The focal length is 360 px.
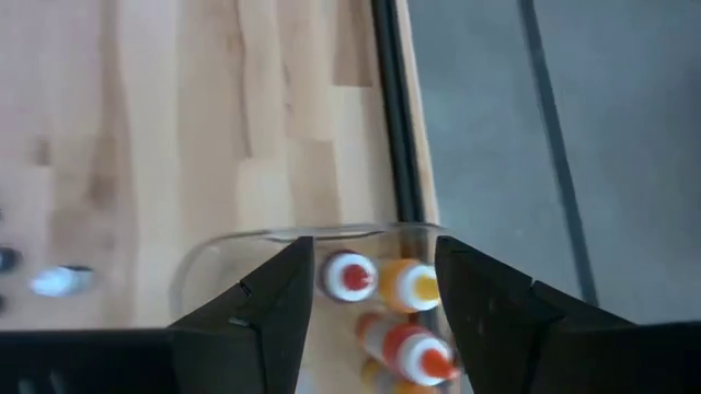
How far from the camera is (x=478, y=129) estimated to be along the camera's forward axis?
141.4 cm

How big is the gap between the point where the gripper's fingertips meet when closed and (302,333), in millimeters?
34

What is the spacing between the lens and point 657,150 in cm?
163.6

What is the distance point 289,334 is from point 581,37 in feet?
6.857

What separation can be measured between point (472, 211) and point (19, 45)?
1.303 m

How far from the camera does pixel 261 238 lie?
29.2 centimetres

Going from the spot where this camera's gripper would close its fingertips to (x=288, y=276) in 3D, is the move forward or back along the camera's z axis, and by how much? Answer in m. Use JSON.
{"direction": "back", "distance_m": 0.032}

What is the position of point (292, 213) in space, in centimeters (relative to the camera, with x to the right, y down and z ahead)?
(-4.7, 1.5, 30.3)

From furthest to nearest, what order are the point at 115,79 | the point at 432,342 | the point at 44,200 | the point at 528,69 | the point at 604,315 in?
the point at 528,69, the point at 115,79, the point at 44,200, the point at 432,342, the point at 604,315

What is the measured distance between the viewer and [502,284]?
0.076 metres

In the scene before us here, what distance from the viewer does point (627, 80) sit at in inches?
65.83

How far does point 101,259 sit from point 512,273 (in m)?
0.283

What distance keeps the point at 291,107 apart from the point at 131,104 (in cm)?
12.9

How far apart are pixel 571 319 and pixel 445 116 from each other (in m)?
1.404

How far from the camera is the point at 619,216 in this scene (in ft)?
4.997

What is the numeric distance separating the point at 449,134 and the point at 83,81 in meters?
1.258

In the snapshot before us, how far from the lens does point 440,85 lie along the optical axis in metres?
1.406

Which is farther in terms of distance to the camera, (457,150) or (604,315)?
(457,150)

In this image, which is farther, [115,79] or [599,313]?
[115,79]

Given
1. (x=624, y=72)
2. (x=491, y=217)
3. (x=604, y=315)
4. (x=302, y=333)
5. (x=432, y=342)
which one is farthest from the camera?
(x=624, y=72)

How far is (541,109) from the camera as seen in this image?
1521mm

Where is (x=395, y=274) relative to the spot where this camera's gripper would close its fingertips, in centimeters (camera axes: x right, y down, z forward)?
(2.0, 3.2, 11.9)

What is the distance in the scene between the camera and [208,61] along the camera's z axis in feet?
1.016

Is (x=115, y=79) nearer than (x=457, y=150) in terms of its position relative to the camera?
Yes

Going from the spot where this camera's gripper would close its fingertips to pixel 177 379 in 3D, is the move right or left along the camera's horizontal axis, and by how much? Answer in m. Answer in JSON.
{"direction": "left", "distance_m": 0.028}

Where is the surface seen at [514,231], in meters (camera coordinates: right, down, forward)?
(0.644, 0.138, 1.374)

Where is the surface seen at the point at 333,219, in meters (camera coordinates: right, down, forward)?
(-0.013, 0.020, 0.311)
